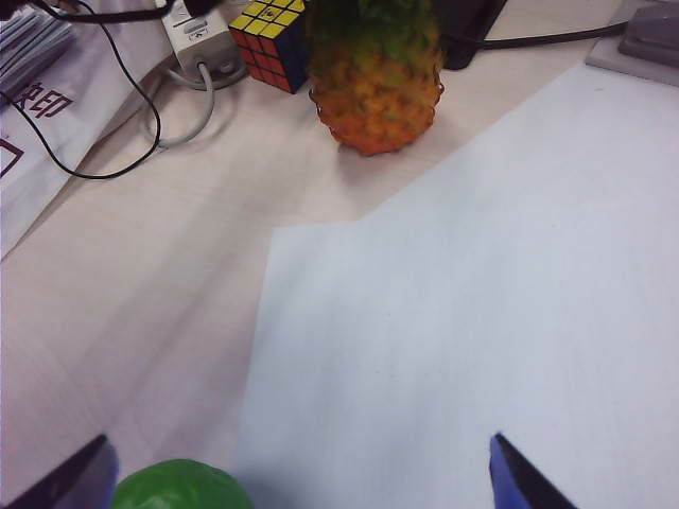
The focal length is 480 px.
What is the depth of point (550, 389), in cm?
27.5
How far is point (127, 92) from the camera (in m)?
0.459
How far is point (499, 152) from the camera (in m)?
0.368
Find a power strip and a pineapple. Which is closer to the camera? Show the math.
Power strip: at (198, 39), depth ~ 45.0 cm
Pineapple: at (376, 52), depth ~ 30.5 cm
Depths: 30.5 < 45.0
Closer: pineapple
